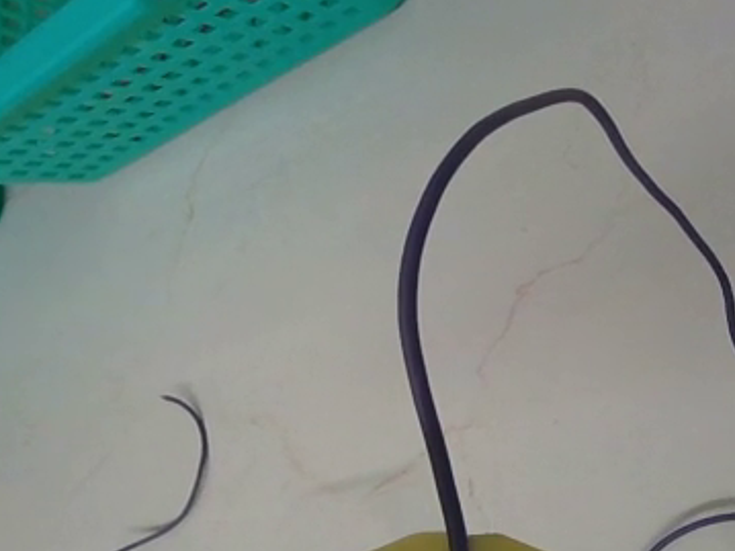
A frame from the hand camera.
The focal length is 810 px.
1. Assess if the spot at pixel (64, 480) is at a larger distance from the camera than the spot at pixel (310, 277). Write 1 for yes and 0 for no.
1
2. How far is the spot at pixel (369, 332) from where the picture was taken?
28.1 cm.
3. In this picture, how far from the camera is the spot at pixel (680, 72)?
22.6 cm.
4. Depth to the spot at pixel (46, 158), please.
33.9 cm.
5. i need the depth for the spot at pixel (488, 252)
25.6 cm.
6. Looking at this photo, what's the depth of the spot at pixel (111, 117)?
31.6 cm.
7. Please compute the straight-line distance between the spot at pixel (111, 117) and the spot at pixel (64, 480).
16.6 cm.
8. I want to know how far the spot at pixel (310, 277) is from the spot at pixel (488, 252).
7.5 cm.
